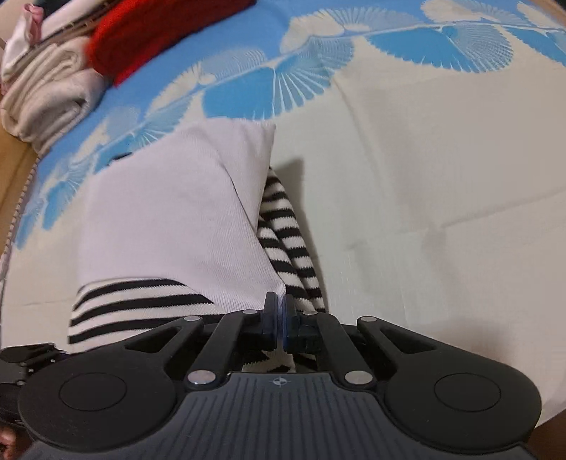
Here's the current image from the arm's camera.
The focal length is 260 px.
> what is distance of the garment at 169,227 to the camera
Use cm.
Looks like 15.7 cm.
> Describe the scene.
A white and black-striped piece of clothing lies partly folded on a pale cloth with a blue and white patterned border. Black gripper jaws are at the bottom of the view, close to the fabric. Red, white and beige textiles are piled at the upper left.
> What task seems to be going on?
Folding clothing
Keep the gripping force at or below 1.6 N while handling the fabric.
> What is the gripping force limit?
The gripping force limit is 1.6 N.
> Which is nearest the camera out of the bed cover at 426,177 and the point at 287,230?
The point at 287,230.
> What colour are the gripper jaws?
The gripper jaws are black.
